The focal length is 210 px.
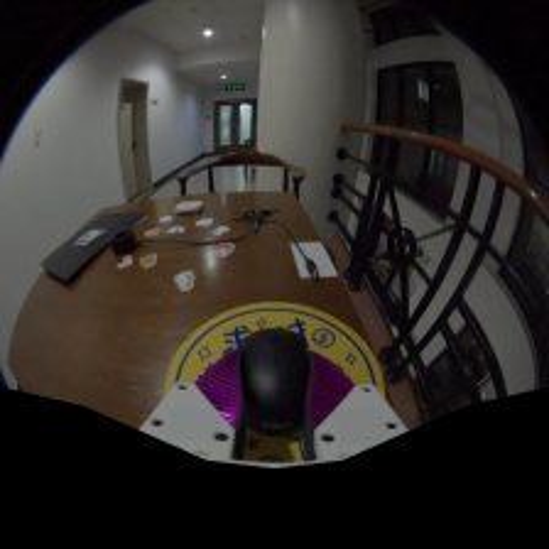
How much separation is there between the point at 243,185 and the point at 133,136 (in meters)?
2.28

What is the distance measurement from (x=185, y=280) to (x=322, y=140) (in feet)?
4.42

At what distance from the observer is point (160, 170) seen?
3.47m

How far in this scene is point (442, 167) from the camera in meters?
2.62

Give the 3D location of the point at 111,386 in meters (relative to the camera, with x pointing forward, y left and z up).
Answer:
(0.154, 0.179, -0.123)

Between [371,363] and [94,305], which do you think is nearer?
[371,363]

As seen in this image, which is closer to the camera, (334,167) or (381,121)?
(334,167)

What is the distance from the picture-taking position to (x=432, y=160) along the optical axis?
2.80 m

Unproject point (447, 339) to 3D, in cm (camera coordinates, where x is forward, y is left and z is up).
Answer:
(47.2, -53.3, -20.3)

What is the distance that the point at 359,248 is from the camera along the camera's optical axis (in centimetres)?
113.9

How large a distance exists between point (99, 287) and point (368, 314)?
1.12 metres

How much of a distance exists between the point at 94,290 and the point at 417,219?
4035 millimetres

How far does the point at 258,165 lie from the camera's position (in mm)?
1202

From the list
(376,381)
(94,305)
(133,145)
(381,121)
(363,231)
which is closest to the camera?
(376,381)

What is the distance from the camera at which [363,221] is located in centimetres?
106.1

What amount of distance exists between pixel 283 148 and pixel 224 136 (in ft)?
18.99

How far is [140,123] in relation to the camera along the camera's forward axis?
7.469ft

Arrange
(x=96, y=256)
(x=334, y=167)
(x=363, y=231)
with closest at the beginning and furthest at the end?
(x=96, y=256), (x=363, y=231), (x=334, y=167)

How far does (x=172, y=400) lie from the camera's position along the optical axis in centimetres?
8.4

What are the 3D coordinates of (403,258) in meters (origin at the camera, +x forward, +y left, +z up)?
(0.741, -0.508, 0.060)

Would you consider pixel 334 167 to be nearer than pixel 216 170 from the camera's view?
Yes

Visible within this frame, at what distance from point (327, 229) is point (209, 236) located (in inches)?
53.43

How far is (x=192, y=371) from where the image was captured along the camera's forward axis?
188 millimetres
